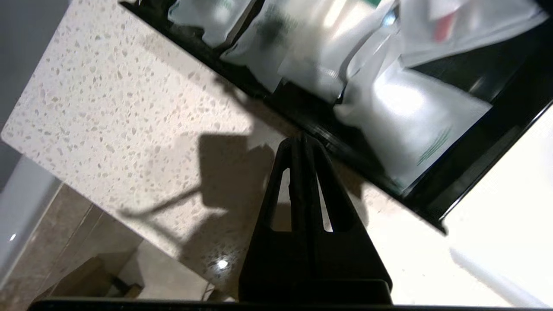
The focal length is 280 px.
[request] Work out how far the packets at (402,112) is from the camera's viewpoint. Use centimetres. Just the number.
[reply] 16.2
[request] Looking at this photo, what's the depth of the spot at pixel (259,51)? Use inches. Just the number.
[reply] 6.5
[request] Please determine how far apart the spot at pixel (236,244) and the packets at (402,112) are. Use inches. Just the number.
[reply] 5.9
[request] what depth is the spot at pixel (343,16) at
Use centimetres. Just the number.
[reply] 16.3
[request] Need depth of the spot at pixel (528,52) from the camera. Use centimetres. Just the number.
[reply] 16.3
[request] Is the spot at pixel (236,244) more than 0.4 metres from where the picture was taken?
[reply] No
